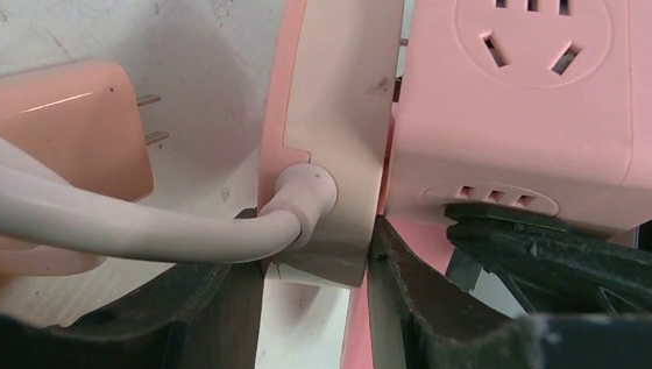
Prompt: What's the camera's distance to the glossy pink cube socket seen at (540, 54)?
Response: 9.6 cm.

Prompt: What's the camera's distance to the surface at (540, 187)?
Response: 10.1 cm.

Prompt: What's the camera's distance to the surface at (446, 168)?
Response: 10.2 cm.

